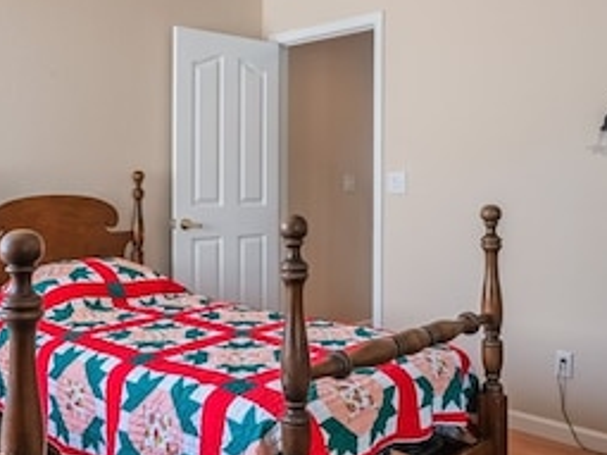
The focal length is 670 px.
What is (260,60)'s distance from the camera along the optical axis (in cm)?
415

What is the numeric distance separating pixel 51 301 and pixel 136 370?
96 cm

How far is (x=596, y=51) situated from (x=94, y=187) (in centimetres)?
256

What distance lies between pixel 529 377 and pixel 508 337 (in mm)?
205

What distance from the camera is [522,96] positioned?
130 inches

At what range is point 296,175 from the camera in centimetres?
531

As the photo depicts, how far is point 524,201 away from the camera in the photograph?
3320 millimetres

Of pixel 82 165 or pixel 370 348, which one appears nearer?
pixel 370 348

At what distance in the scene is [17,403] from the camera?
111 centimetres

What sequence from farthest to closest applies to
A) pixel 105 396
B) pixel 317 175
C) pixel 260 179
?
pixel 317 175 > pixel 260 179 > pixel 105 396

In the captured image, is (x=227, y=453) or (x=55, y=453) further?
(x=55, y=453)

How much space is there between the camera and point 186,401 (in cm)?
192

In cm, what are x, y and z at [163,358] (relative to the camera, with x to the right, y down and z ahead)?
(-46, 42, 221)

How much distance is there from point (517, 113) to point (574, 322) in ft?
3.32

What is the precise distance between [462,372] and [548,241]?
3.86 ft

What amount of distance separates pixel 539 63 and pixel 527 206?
26.8 inches

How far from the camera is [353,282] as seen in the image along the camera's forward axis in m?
5.56

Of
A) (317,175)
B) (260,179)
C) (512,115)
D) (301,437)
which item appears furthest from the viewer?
(317,175)

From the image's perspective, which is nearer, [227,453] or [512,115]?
[227,453]

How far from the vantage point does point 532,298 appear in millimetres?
3345

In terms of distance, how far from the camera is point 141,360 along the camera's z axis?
2191 mm

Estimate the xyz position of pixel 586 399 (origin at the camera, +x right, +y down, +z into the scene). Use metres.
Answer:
(1.26, 0.75, 3.21)

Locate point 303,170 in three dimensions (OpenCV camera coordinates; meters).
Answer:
(-0.02, -0.47, 5.35)
